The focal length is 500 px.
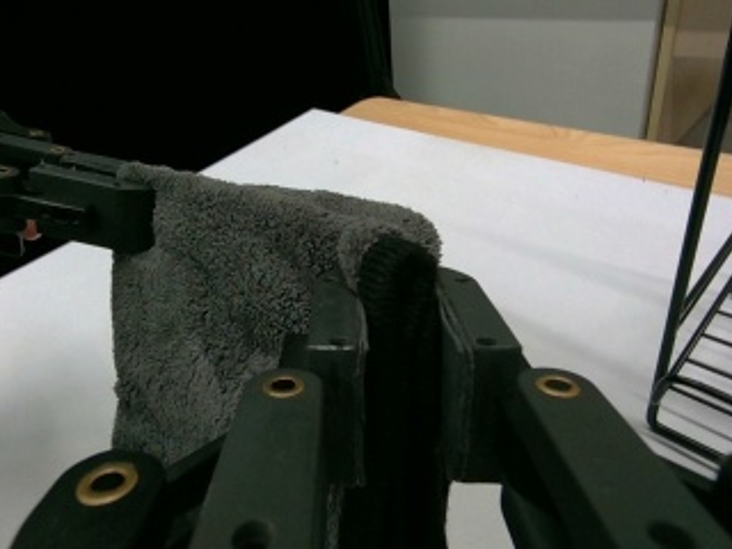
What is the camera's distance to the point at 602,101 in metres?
1.426

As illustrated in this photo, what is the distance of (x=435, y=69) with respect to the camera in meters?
1.736

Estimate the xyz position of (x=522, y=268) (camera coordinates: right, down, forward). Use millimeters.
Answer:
(105, -4, 338)

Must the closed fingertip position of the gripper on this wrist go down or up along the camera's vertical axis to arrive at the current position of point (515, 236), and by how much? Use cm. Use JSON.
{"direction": "up", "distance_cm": 3.4}

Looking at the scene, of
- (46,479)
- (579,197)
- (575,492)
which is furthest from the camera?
(579,197)

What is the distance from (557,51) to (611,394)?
56.54 inches

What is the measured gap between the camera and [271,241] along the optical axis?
124 mm

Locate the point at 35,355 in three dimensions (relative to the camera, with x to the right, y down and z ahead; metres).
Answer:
(-0.253, 0.062, 0.369)

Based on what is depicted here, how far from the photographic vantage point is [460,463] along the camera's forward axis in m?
0.080

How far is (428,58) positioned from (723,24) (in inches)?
33.14

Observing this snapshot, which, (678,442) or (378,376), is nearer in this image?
(378,376)

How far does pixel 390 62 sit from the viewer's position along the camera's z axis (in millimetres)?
1747

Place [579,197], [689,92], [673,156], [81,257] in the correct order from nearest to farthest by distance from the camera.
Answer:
[579,197], [673,156], [81,257], [689,92]

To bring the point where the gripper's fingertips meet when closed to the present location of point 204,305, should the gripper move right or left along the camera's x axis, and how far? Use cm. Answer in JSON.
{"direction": "left", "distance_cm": 5.5}

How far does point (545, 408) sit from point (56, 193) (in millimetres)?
162

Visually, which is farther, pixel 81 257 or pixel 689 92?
pixel 689 92

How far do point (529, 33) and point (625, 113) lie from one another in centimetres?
35.8

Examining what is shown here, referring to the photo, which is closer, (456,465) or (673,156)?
(456,465)

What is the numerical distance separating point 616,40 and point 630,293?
4.251 ft

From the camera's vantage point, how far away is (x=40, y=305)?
42.2 centimetres

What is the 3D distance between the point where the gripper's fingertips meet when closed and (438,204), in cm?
31.7

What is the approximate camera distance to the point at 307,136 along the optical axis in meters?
0.596

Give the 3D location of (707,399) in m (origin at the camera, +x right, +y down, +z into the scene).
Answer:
(0.162, 0.059, 0.240)

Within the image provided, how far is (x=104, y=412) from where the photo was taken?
30.9 cm

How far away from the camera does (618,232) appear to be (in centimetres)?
34.6

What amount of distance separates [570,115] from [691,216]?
150.5cm

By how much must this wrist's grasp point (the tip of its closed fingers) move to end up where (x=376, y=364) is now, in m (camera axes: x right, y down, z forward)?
(-0.003, 0.009, -0.026)
